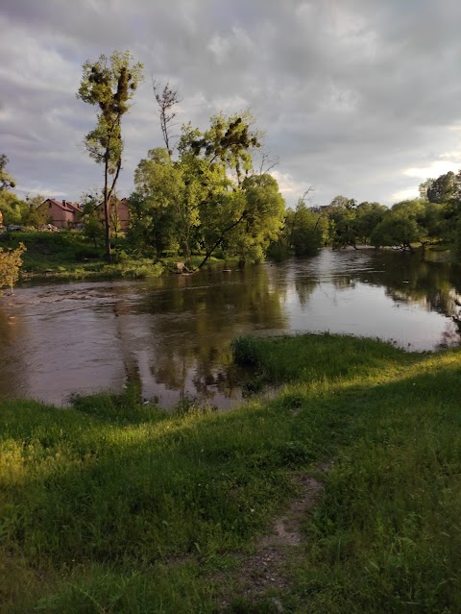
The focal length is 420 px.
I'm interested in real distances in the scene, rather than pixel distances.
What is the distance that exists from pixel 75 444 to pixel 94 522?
8.90 feet

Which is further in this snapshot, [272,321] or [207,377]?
[272,321]

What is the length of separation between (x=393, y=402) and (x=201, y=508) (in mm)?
5628

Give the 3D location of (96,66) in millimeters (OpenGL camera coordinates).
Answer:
(-14611, 26185, -45344)

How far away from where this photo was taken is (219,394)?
510 inches

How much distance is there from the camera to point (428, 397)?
388 inches

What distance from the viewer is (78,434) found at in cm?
873

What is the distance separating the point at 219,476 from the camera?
6.84 m

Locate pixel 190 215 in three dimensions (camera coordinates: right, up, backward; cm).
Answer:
(-487, 1114, -5078)

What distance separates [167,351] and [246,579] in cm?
1368

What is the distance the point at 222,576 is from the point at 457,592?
7.89 ft

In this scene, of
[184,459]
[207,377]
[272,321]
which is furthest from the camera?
[272,321]

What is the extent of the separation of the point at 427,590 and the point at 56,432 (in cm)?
744

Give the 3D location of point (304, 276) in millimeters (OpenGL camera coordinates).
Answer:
(8526, 3520, -47625)

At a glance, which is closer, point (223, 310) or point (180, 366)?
point (180, 366)

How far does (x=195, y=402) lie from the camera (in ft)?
40.1

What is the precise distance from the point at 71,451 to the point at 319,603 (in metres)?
5.56

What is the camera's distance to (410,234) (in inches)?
2933

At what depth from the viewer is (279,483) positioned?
264 inches

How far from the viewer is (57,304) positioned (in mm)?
30625

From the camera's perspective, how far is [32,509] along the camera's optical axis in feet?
20.0

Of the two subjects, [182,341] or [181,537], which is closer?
[181,537]

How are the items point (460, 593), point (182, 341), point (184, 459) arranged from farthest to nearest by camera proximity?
point (182, 341) → point (184, 459) → point (460, 593)
